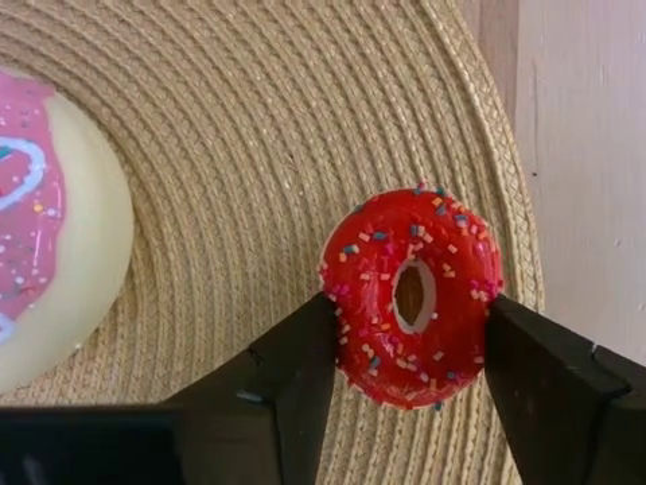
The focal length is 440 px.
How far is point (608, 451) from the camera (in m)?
0.061
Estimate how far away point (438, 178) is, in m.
0.120
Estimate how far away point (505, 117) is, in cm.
12.2
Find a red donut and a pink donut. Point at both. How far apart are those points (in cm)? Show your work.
Red donut: at (411, 361), depth ≈ 9.6 cm
Pink donut: at (2, 262), depth ≈ 9.0 cm
Difference across the image ≈ 8.8 cm
Depth difference = 9.6 − 9.0 = 0.6 cm
Total distance = √(difference across the image² + depth difference²) = √(8.8² + 0.6²) = 8.8 cm
